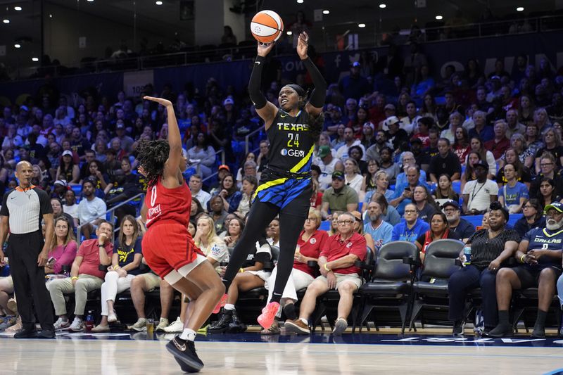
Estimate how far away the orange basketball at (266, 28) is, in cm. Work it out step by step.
Opposite edges: (266, 9), (266, 43)
Actual size ~ 25.5 cm
Size in the image = 43 - 9 = 34 px
Focal length ~ 730 px
Distance from the camera = focal length * actual size / size in the image = 730 * 25.5 / 34 = 547.5 cm
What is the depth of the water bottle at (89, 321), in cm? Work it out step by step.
Opposite edges: (89, 310), (89, 332)
Actual size ~ 28.2 cm
Size in the image = 332 - 310 = 22 px
Distance from the camera = focal length * actual size / size in the image = 730 * 28.2 / 22 = 935.7 cm
